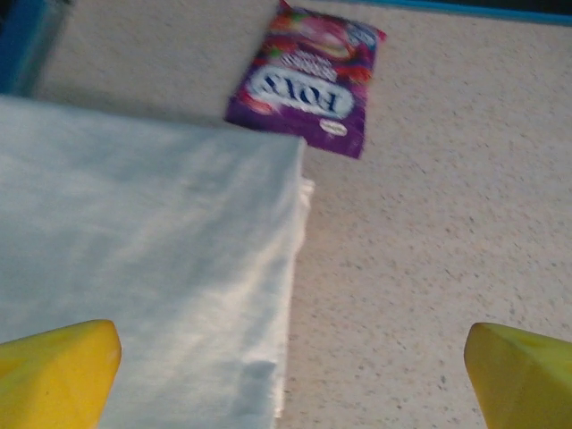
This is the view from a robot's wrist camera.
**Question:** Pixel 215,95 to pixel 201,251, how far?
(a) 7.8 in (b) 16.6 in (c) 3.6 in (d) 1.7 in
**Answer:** a

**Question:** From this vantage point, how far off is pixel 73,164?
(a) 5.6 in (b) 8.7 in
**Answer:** b

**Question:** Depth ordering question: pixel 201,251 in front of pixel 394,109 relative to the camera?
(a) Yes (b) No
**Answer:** a

